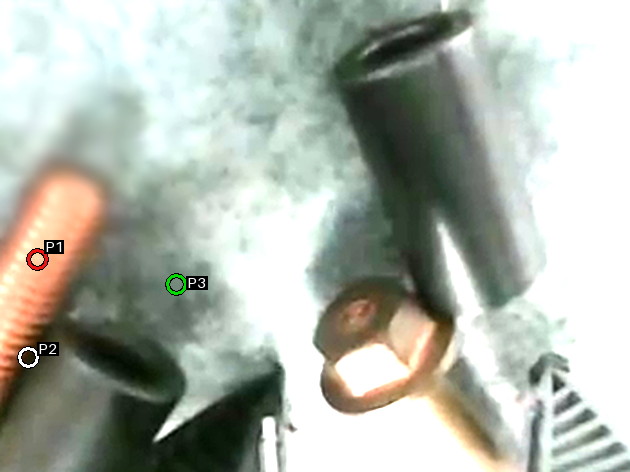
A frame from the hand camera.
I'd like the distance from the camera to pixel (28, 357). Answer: Roughly 98 millimetres.
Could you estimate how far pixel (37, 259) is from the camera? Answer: Roughly 94 millimetres.
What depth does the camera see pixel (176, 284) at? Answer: Roughly 107 millimetres.
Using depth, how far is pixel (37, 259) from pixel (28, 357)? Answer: Roughly 13 millimetres.
